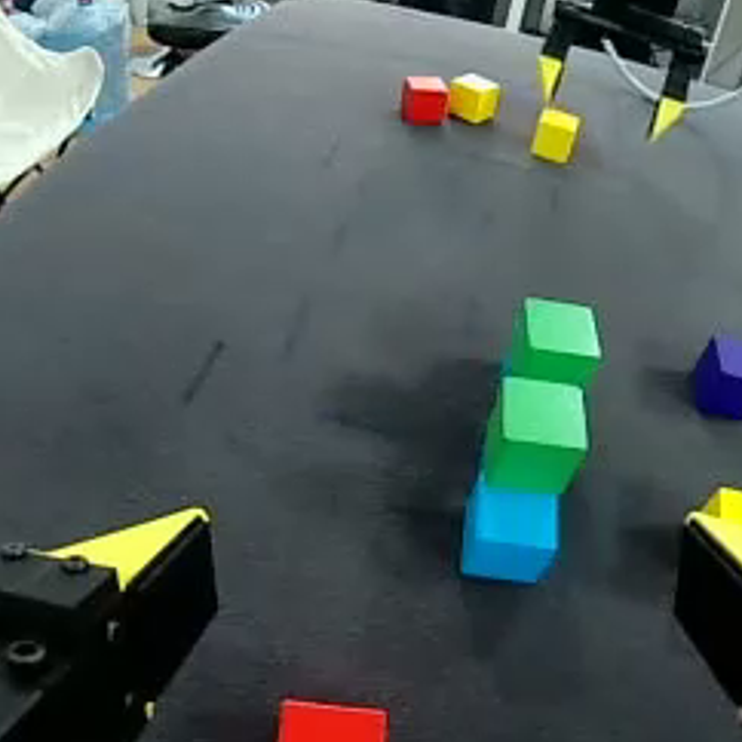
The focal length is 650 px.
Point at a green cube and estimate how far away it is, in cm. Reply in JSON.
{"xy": [531, 455], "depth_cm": 21.8}
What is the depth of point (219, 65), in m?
0.555
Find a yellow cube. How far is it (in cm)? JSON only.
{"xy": [470, 96], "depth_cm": 52.6}
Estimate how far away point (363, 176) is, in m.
0.442
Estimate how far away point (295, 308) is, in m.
0.332
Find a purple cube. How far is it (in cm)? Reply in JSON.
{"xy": [731, 378], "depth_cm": 30.5}
